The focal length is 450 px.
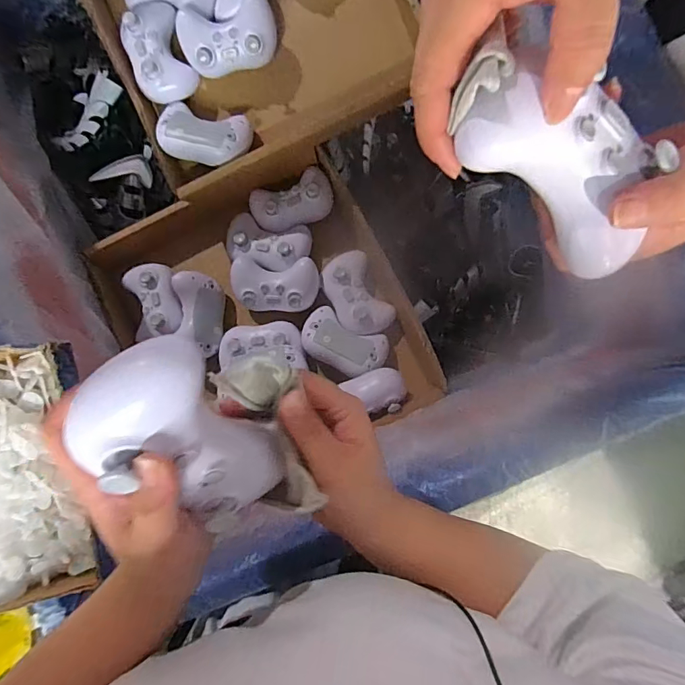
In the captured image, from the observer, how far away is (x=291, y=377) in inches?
8.93

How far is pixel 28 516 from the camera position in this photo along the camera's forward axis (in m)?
0.345

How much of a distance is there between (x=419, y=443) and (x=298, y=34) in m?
0.517

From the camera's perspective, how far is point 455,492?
33.5cm

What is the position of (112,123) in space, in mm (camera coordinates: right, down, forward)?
(-331, -316, 648)

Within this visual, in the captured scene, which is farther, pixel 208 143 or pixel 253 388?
pixel 208 143

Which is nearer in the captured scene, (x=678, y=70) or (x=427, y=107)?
(x=427, y=107)

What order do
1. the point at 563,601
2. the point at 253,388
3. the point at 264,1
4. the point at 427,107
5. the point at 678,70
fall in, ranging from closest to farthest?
the point at 427,107
the point at 253,388
the point at 563,601
the point at 678,70
the point at 264,1

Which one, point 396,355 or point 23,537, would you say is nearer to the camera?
point 23,537

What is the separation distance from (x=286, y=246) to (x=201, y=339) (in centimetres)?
16.3

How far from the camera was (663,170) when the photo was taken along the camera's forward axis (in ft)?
0.665

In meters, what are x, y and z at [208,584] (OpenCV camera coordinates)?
(-0.106, 0.191, 0.357)

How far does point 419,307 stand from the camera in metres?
0.615

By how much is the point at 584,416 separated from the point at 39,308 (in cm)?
52.1

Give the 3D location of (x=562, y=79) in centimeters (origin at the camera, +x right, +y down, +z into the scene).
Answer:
(8.5, -10.2, 17.5)

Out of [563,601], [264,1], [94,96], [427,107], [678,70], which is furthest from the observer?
[94,96]

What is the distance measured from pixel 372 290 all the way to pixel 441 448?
0.297 metres

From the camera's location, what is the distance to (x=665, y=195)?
0.200 metres

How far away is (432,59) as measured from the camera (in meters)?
0.182

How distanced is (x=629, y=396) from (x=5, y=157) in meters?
0.698

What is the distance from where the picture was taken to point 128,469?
18.5 centimetres

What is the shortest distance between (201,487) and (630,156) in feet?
0.821

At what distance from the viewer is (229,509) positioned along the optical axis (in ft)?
0.754
